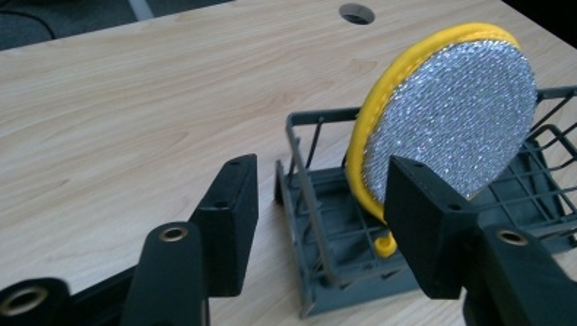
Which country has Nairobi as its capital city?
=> Kenya
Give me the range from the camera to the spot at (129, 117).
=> 0.289 metres
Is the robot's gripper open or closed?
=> The gripper is open, with a gap between its two fingers.
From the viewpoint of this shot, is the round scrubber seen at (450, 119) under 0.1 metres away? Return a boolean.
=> False
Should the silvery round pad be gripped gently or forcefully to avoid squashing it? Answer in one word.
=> Gently
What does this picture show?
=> A black gripper reaches toward a round silvery scrubbing pad with a yellow rim, standing in a dark wire basket on a light wood-look table.
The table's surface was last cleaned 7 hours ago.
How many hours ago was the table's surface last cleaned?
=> 7 hours ago
